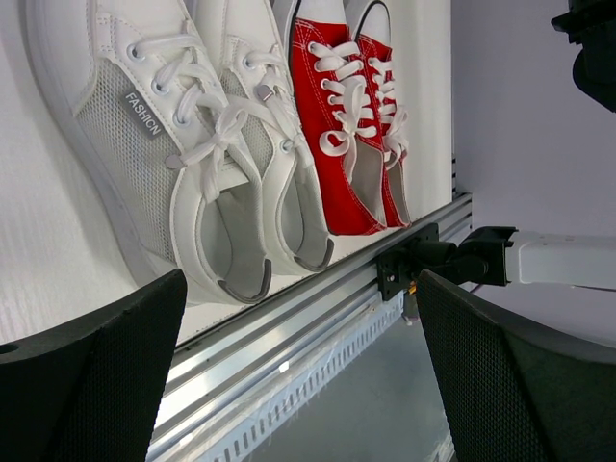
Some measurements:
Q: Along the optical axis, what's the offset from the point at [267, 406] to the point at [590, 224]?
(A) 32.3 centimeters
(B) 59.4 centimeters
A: (A)
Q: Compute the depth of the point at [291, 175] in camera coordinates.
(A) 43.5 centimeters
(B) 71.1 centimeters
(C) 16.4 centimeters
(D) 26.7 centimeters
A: (D)
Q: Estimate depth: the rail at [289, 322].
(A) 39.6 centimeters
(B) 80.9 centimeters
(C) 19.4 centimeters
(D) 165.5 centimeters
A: (A)
